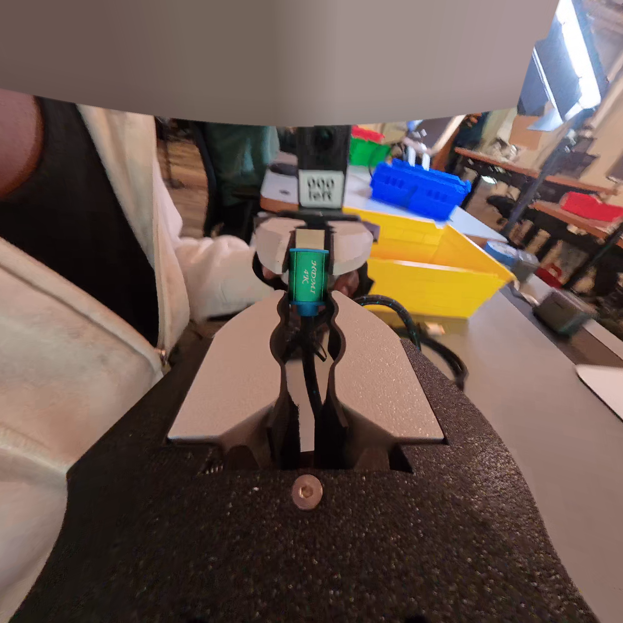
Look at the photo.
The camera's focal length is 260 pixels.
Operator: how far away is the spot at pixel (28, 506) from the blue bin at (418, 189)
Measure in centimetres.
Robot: About 96.1 cm.
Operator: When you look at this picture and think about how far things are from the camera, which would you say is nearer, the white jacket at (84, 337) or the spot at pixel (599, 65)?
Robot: The white jacket at (84, 337).
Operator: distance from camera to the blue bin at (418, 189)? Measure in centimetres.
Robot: About 81.7 cm.
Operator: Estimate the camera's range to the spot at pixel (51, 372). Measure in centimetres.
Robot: About 12.5 cm.
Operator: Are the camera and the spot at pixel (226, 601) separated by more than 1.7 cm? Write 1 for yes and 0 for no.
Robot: 1
